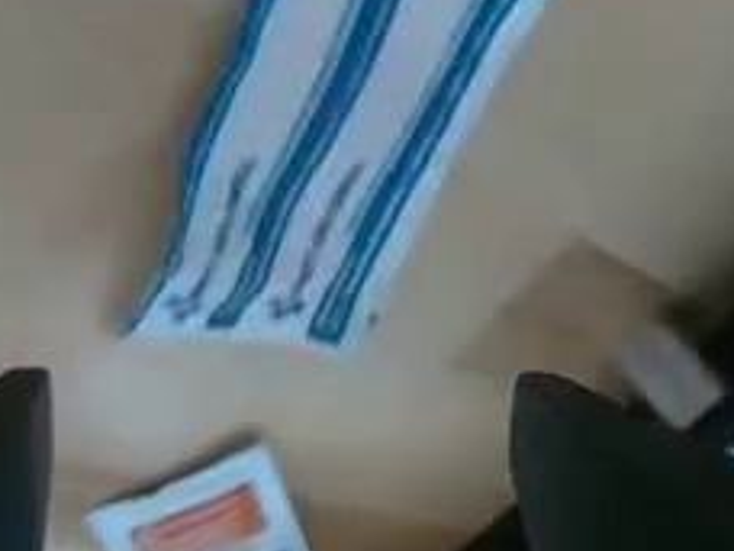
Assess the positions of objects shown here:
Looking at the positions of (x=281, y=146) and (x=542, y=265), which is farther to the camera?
(x=542, y=265)

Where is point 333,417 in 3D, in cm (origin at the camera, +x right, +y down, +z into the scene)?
(-0.6, 2.1, 16.2)

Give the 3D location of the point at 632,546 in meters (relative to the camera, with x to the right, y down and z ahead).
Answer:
(0.020, 0.021, 0.088)

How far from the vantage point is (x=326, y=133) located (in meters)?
0.119

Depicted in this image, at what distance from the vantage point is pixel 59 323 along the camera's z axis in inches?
4.76

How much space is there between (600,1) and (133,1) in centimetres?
5.6

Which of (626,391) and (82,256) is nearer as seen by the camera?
(82,256)

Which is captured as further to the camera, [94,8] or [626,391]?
[626,391]

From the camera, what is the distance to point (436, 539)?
0.209m

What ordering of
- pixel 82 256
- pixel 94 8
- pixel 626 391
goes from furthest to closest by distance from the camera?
pixel 626 391, pixel 82 256, pixel 94 8

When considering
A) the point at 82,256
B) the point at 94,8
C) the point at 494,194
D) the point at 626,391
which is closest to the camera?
the point at 94,8

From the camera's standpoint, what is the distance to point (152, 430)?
14.4 cm

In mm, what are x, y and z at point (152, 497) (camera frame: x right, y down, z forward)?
(-32, 33, 156)

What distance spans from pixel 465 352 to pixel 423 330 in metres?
0.012

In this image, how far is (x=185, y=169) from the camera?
0.113m

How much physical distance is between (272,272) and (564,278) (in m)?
0.052

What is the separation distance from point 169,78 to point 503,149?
0.049m

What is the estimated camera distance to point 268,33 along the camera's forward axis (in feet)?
0.346

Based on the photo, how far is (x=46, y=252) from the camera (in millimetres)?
112

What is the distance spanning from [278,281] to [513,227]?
35 mm

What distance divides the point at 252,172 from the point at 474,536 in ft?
0.397

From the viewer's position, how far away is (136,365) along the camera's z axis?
0.132 meters

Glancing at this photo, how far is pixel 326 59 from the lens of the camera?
0.111 m
